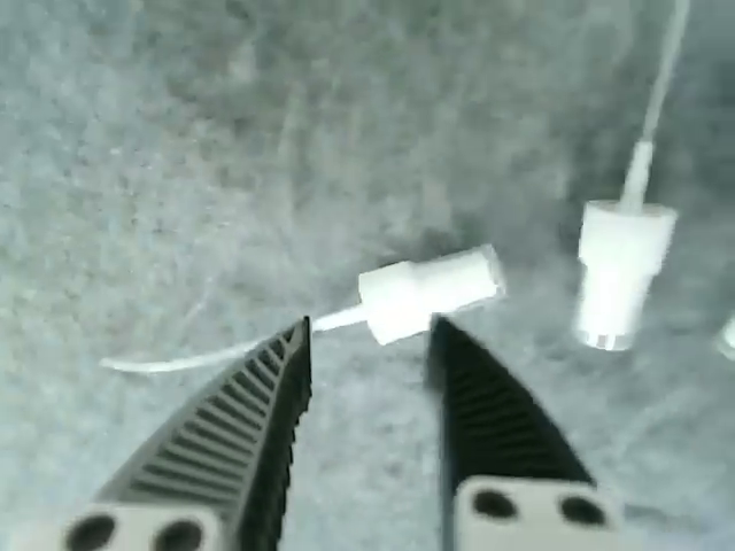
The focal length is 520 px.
### How far back from the lens is the spot at [727, 522]?
Options: 38 cm | 11 cm | 6 cm | 21 cm
21 cm

### What depth does the camera see the spot at [21, 157] at?
Options: 28 cm | 18 cm | 45 cm | 71 cm
18 cm

### Estimate how far from the lens the spot at [288, 366] is.
Options: 6 cm | 19 cm | 4 cm | 11 cm
11 cm

